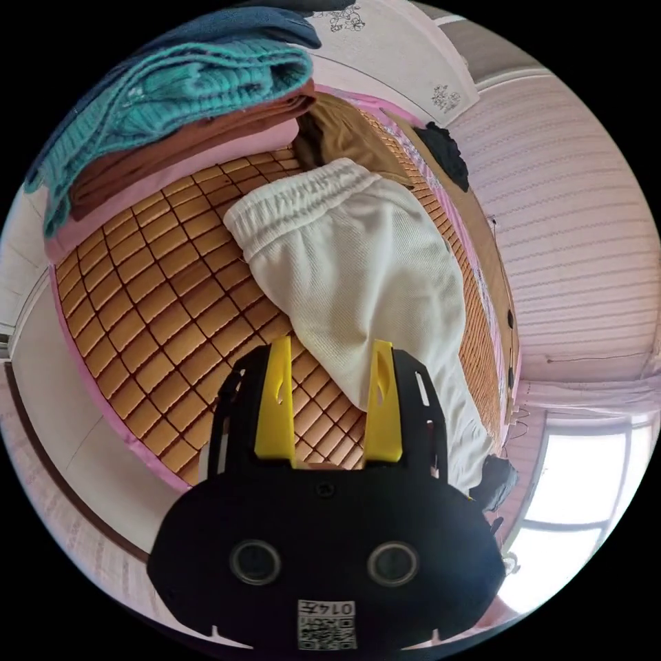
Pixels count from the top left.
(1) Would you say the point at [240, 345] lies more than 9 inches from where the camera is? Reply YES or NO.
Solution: NO
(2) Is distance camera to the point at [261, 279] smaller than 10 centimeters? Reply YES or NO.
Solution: NO
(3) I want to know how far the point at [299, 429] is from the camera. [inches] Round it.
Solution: 8
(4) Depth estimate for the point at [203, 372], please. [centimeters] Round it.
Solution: 15
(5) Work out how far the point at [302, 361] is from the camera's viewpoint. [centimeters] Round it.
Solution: 20
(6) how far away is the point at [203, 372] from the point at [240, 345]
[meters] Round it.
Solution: 0.04
